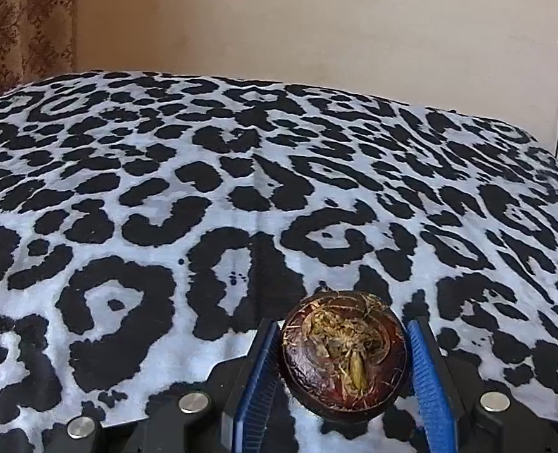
How far does pixel (x=148, y=245) lie from the point of view of this shot? In cm, please. Leave out the unit.
22.5
How far does pixel (x=291, y=103) lie from the point of view of this shot? In cm, please. Leave out the unit.
39.8
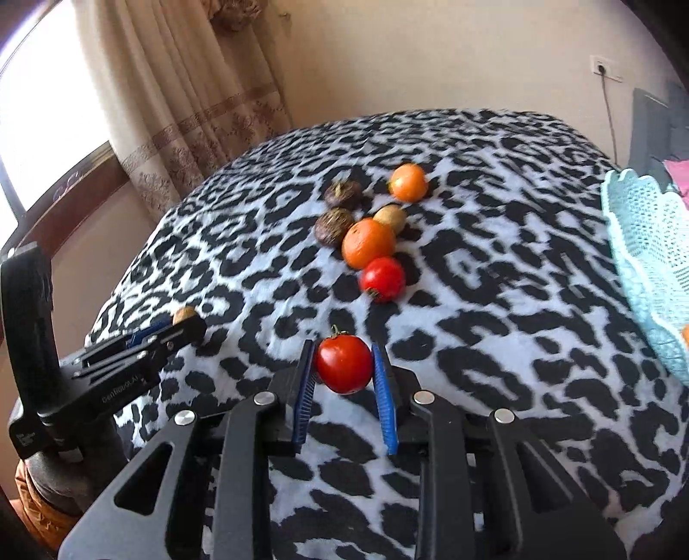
How far does pixel (x=380, y=477) lie from the point of view of this shot? In cm, please. Leave out the unit.
10.3
How far does pixel (x=176, y=252) lie from the point of view of this shot? In cm, please. Leave out the unit.
31.4
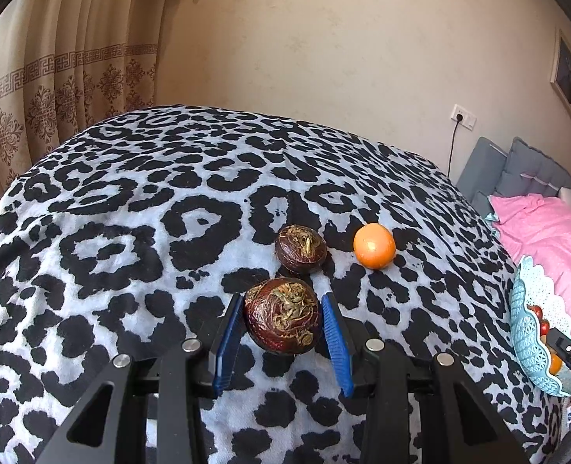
How far does pixel (x=257, y=409) lie from the point of view of this shot? In cm, please. Leave out the unit.
10.5
How far does pixel (x=301, y=49) lie from the point of view of this shot? In cm, please. Leave out the unit.
80.4
